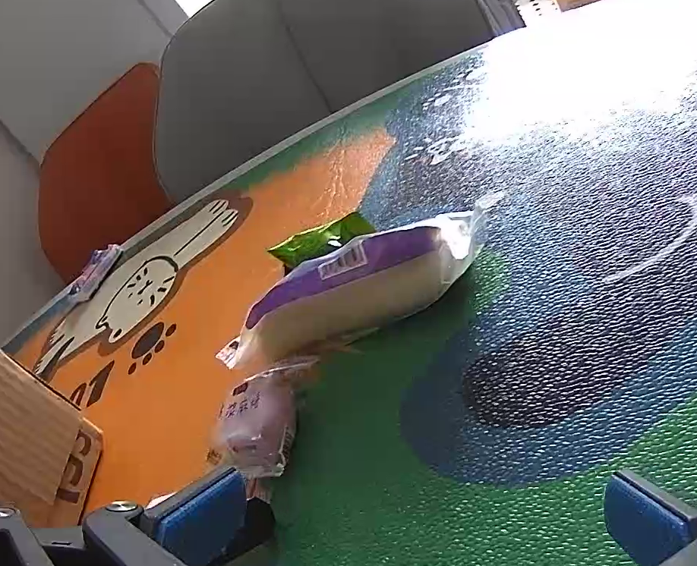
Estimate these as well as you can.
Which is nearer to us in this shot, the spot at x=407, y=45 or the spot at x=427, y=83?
Closer: the spot at x=427, y=83
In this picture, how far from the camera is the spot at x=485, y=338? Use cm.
22.3 cm.
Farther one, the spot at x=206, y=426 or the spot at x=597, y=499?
The spot at x=206, y=426 is more distant.
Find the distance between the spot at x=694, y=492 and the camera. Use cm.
13.2 cm.
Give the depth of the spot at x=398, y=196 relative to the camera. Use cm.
It's 34.1 cm away.
